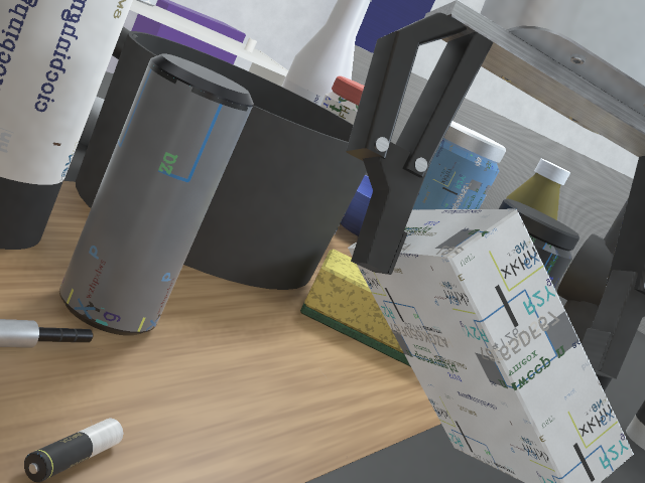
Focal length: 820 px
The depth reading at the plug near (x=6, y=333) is 34.0 cm.
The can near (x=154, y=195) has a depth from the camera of 37.9 cm.
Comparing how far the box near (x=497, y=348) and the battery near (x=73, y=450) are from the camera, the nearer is the box.
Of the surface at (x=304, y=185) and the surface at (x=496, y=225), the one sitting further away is the surface at (x=304, y=185).
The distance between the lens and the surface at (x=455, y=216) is 27.0 cm.
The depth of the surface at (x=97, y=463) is 30.3 cm.
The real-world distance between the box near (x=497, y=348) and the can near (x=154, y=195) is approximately 19.4 cm.
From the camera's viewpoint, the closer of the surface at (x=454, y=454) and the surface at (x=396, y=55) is the surface at (x=396, y=55).
